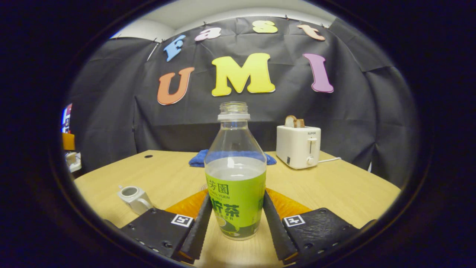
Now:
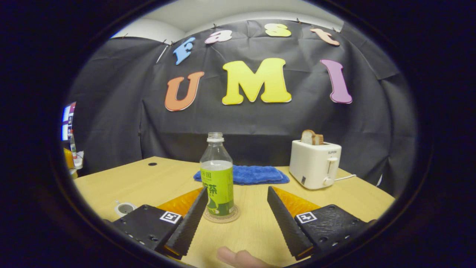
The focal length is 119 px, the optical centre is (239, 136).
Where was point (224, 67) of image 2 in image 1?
[212, 62]
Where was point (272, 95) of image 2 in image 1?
[257, 86]
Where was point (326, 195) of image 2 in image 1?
[312, 175]
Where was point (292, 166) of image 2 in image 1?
[278, 150]
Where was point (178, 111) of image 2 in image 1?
[170, 105]
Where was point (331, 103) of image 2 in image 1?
[313, 92]
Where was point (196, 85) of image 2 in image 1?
[187, 80]
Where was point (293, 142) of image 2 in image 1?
[278, 127]
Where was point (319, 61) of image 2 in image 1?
[302, 55]
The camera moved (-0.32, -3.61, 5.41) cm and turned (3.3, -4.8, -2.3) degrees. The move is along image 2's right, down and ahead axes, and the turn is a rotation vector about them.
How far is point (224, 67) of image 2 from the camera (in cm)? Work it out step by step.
Same point in image 1: (212, 62)
Lens distortion: too large to triangulate
Depth by eye ≈ 61.2 cm
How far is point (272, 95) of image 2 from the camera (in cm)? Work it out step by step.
Same point in image 1: (257, 86)
Lens distortion: too large to triangulate
Depth by eye ≈ 53.3 cm
